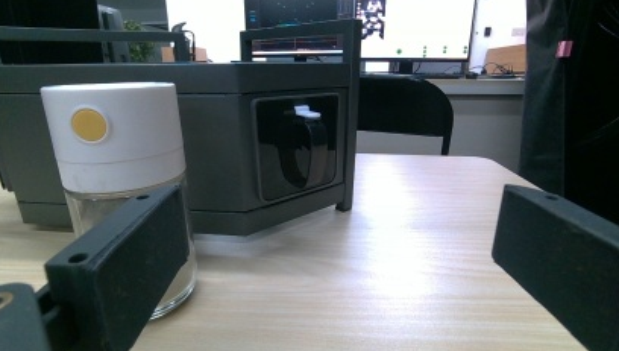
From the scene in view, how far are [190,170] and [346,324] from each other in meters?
0.13

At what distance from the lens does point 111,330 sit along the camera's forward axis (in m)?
0.06

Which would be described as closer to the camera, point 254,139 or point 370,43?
point 254,139

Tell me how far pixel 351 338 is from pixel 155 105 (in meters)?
0.13

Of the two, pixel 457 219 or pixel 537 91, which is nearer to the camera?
pixel 457 219

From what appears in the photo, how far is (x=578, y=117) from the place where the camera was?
3.889 ft

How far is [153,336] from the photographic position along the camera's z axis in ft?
0.49

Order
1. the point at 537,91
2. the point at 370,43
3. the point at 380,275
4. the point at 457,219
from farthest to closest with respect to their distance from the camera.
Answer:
1. the point at 370,43
2. the point at 537,91
3. the point at 457,219
4. the point at 380,275

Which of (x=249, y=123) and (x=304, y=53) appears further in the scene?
(x=304, y=53)

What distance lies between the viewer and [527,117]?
1.28m

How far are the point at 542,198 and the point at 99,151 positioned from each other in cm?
15.6

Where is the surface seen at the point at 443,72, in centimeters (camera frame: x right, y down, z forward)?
(74.8, -57.6, 183.6)

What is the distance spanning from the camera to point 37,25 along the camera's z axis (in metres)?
1.31

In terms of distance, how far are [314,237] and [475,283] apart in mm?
106

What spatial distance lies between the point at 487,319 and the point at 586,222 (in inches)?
4.35

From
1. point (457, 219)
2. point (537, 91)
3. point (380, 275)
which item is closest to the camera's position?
point (380, 275)

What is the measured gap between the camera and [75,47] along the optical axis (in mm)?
1337

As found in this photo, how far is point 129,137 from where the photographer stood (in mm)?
136

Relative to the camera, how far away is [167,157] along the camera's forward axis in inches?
5.74

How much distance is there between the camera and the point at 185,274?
0.551 ft

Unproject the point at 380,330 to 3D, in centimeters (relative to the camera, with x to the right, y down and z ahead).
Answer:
(3.3, 7.2, 15.3)

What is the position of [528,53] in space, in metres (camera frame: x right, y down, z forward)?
(0.851, -0.472, 1.274)

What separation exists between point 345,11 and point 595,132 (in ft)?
4.27
